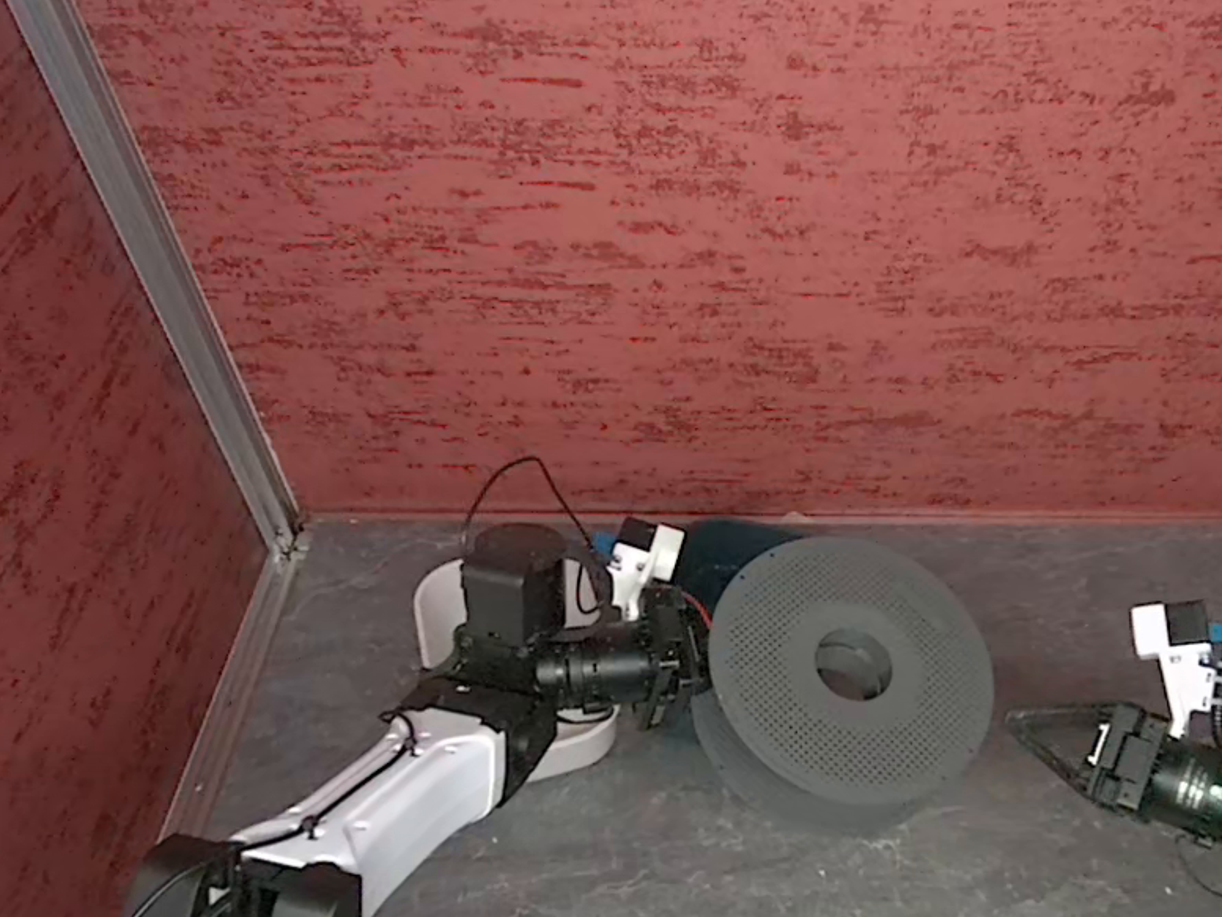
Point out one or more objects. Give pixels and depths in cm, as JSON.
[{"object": "black cable spool", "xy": [845, 700], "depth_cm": 74.4}]
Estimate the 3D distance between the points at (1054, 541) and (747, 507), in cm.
33.7
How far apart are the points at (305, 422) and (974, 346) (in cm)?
68.4
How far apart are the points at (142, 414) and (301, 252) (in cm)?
20.2
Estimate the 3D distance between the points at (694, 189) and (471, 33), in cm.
20.6
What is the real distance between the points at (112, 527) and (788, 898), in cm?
65.6
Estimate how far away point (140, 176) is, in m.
0.960
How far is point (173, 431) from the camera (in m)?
1.075
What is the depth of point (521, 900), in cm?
96.3
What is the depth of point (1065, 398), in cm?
114.0
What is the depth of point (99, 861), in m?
0.961
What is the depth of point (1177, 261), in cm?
101.7
